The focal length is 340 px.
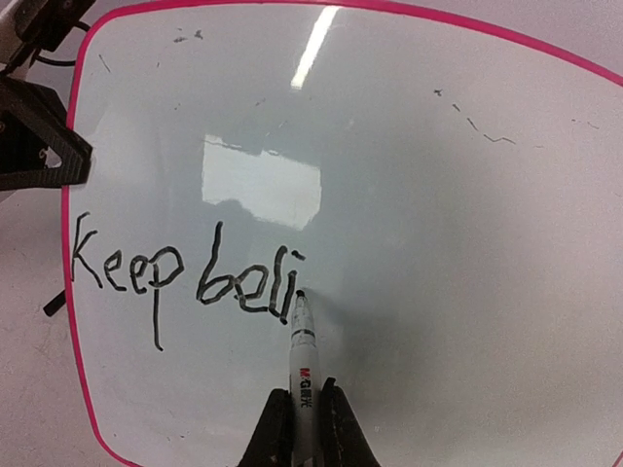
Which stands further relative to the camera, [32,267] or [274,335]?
[32,267]

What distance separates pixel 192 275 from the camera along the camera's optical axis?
155 mm

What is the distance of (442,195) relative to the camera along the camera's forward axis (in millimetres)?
137

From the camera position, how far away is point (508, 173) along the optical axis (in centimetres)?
13.3

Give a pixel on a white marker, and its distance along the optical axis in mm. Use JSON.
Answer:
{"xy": [302, 355], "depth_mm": 107}

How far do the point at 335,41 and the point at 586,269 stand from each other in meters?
0.17

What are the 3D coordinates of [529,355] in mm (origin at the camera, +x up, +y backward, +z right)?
(-65, -145, 121)

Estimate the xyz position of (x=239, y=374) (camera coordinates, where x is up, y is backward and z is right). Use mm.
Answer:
(-71, -159, -32)

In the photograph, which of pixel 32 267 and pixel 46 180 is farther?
pixel 32 267

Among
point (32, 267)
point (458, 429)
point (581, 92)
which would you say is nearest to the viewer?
point (581, 92)

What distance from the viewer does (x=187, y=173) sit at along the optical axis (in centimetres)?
14.8

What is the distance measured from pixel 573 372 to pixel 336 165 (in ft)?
0.60

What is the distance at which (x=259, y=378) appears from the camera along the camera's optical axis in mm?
158

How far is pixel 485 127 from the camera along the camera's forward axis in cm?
13.1

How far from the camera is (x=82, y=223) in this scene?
155mm

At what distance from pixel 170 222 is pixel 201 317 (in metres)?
0.05

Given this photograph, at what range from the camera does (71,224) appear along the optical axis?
0.509 ft

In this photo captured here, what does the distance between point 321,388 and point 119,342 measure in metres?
0.14
